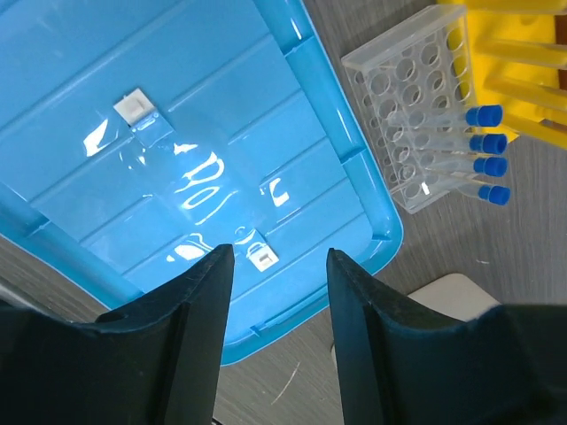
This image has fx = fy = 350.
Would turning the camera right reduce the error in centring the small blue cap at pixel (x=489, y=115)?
yes
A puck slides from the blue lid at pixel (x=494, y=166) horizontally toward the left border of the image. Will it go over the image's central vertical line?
yes
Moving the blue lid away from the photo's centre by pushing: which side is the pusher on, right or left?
left
